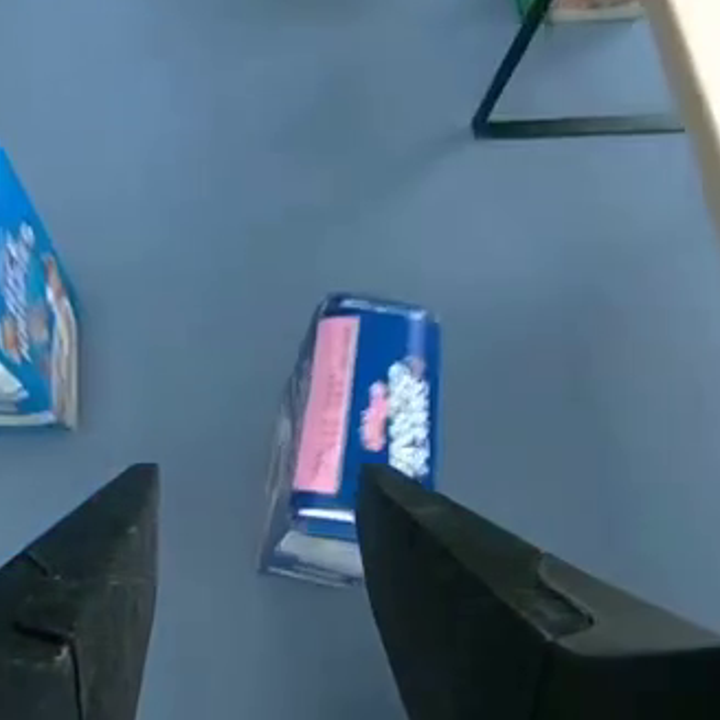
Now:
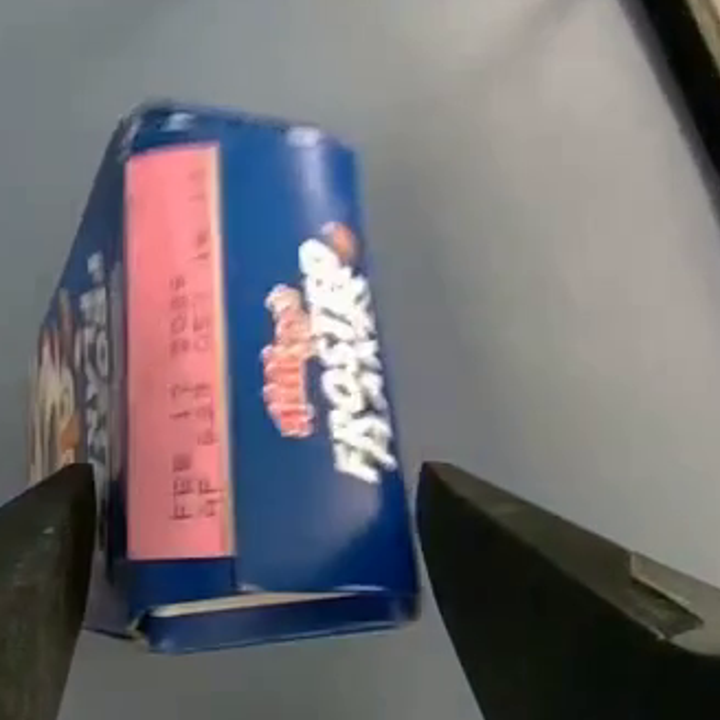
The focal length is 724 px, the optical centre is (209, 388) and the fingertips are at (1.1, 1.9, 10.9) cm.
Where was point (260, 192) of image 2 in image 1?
[378, 339]
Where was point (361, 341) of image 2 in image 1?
[417, 412]
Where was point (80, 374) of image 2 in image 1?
[294, 417]
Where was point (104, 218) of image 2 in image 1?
[310, 344]
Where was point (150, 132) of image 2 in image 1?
[333, 307]
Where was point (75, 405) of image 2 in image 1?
[291, 432]
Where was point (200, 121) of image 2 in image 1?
[358, 304]
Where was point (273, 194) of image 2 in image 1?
[385, 341]
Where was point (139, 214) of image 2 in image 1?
[320, 345]
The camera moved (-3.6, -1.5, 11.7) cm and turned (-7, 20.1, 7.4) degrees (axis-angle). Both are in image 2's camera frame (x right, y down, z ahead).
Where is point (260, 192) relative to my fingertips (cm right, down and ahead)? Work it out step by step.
In image 1: (378, 339)
Lens distortion: small
With the camera's turn undone = (378, 339) rotated by (7, -20.1, -7.4) degrees = (108, 245)
Parallax in x = 108 - 260 = -152 px
Pixels from centre = 108 - 209 = -101 px
Depth = (focal length * move right - pixels from centre * move ahead) / parallax = (724 * (-3.6) - (-101) * 11.7) / (-152) = (-2606.4 - (-1181.7)) / (-152) = -1424.7 / (-152) = 9.4 cm
Right of the camera = (x - centre x) * depth / focal length = (260 - 209) * 9.4 / 724 = 0.7 cm
Down from the camera = (y - centre y) * depth / focal length = (192 - 388) * 9.4 / 724 = -2.5 cm
From the fingertips = (right, down, depth) - fingertips = (0.7, -2.5, 9.4) - (1.1, 1.9, 10.9) = (-0.4, -4.4, -1.5) cm
Is that point where the fingertips would close? no
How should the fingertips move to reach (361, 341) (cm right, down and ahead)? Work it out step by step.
In image 1: (417, 412)
Lens distortion: small
With the camera's turn undone = (417, 412) rotated by (7, -20.1, -7.4) degrees = (154, 313)
Parallax in x = 154 - 361 = -207 px
Pixels from centre = 154 - 209 = -55 px
Depth = (focal length * move right - pixels from centre * move ahead) / parallax = (724 * (-3.6) - (-55) * 11.7) / (-207) = (-2606.4 - (-643.5)) / (-207) = -1962.9 / (-207) = 9.5 cm
Right of the camera = (x - centre x) * depth / focal length = (361 - 209) * 9.5 / 724 = 2.0 cm
Down from the camera = (y - centre y) * depth / focal length = (341 - 388) * 9.5 / 724 = -0.6 cm
From the fingertips = (right, down, depth) - fingertips = (2.0, -0.6, 9.5) - (1.1, 1.9, 10.9) = (0.9, -2.5, -1.4) cm
Is that point where the fingertips would close? no
